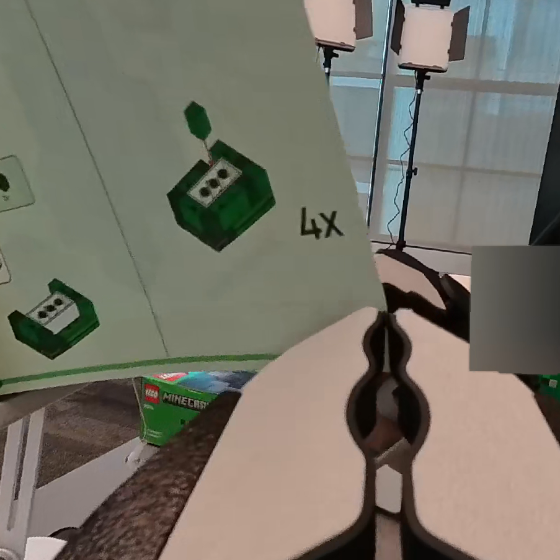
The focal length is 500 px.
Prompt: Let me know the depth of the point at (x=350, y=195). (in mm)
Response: ~128 mm.

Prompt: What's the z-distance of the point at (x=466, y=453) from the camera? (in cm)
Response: ~7.5 cm.

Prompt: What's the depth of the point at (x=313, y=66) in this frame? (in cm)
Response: ~12.4 cm.

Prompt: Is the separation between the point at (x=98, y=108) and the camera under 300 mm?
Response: Yes.

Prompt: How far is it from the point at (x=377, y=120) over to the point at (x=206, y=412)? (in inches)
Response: ~186.3 in.

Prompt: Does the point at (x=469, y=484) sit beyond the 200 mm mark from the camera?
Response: No.

